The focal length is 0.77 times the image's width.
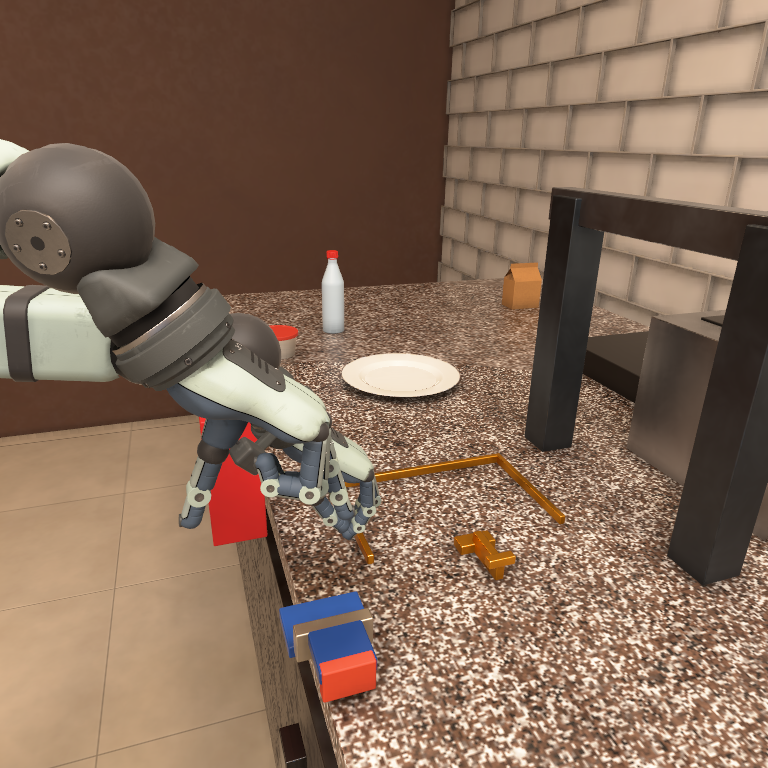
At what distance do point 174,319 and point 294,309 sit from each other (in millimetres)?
1591

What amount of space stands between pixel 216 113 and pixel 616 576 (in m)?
2.66

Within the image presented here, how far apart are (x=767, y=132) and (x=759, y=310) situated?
1.14 metres

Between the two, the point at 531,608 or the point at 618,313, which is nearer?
the point at 531,608

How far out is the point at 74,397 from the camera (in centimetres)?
295.1

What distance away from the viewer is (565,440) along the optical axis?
103.7cm

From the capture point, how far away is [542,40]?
2.25 m

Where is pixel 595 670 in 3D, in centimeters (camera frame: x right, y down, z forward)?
(21.5, 29.1, 60.6)

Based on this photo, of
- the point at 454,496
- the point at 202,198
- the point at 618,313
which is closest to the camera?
the point at 454,496

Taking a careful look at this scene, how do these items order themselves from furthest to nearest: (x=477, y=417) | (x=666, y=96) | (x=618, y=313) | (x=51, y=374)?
1. (x=618, y=313)
2. (x=666, y=96)
3. (x=477, y=417)
4. (x=51, y=374)

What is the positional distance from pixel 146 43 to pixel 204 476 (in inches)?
109.19

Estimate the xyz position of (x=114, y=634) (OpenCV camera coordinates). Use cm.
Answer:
(-80.1, 74.4, 177.6)

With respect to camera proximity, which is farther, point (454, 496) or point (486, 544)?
point (454, 496)

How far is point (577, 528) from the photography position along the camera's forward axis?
82.9 centimetres

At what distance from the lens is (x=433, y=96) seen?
2.98 meters

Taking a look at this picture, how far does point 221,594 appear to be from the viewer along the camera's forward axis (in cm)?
193.8

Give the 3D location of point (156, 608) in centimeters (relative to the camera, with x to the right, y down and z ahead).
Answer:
(-71.4, 70.5, 187.6)

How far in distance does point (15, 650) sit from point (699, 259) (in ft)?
7.36

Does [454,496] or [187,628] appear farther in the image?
[187,628]

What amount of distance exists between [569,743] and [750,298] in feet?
1.54

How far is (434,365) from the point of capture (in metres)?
1.38

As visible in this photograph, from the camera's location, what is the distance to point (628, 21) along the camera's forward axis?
1.83 meters

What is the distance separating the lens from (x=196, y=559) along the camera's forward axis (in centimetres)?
209.7
